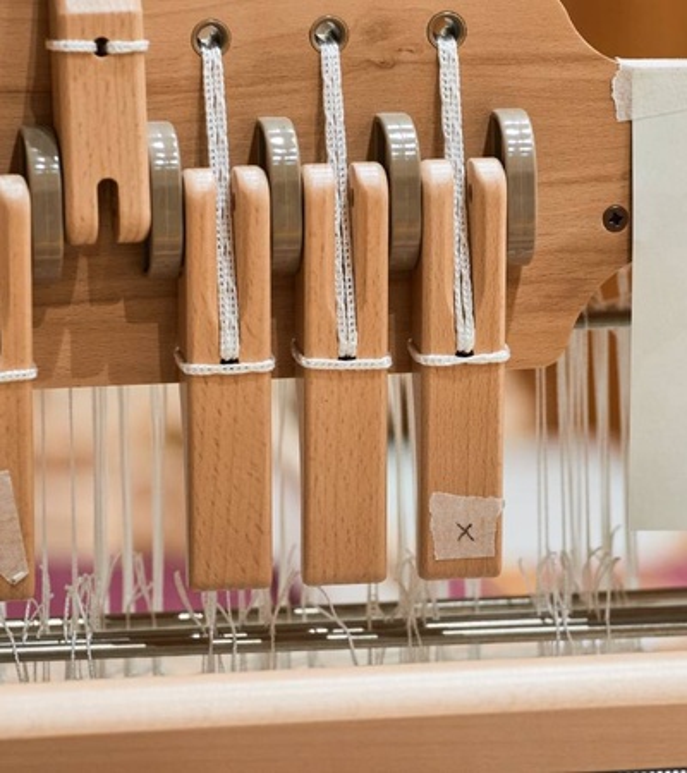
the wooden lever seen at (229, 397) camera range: 73.2 centimeters
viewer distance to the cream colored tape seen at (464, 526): 75.6 centimeters
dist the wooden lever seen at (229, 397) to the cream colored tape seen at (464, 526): 8.4 centimeters
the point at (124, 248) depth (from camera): 73.6 centimeters
